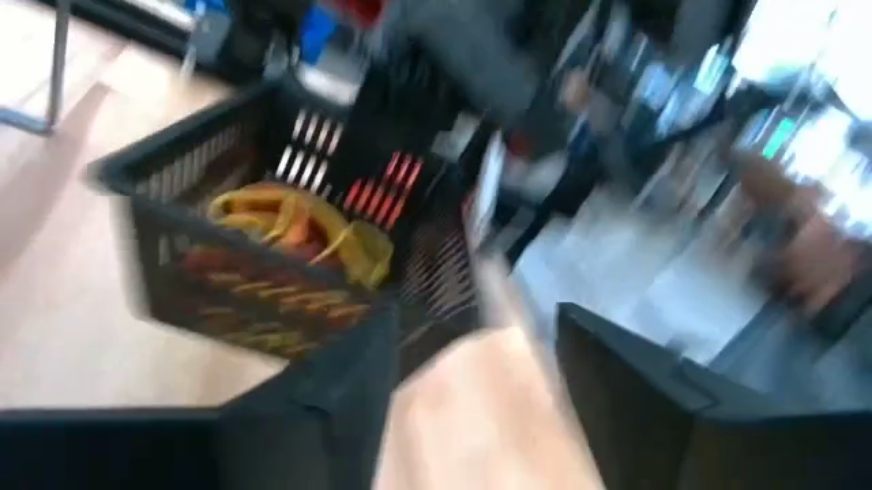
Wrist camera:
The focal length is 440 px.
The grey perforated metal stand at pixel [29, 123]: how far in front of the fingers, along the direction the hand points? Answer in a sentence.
For the fingertips to be even with the grey perforated metal stand at pixel [29, 123], the arm must advance 25 cm.
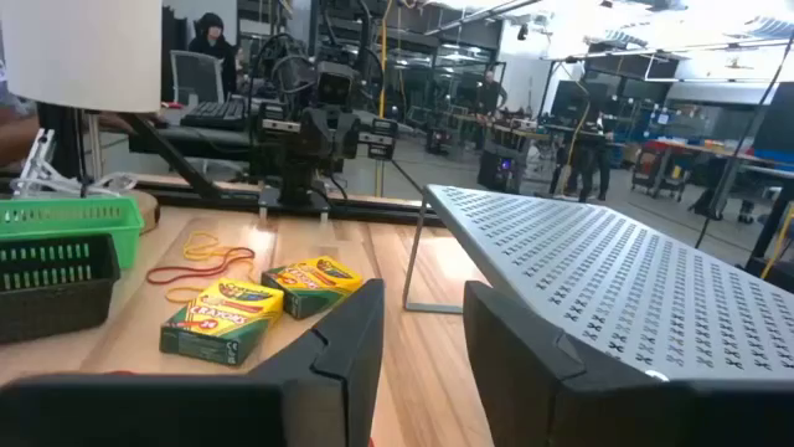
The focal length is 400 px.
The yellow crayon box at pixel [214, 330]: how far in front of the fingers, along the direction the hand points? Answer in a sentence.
For the fingertips to be even with the yellow crayon box at pixel [214, 330], the arm must advance 19 cm.
